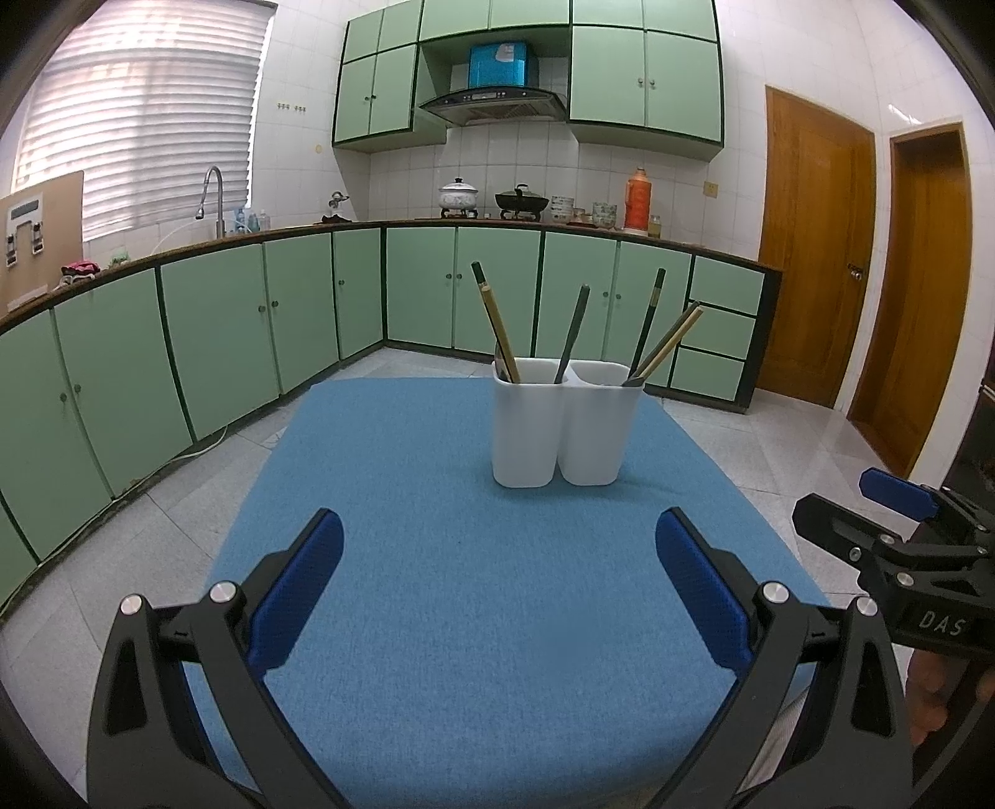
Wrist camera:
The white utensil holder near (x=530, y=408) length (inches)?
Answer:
Approximately 5.5 in.
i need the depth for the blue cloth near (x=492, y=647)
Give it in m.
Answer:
Approximately 0.236 m.
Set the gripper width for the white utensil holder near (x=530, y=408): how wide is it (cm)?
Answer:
Approximately 6.7 cm.
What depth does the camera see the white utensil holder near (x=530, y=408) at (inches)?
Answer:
Approximately 14.1 in.
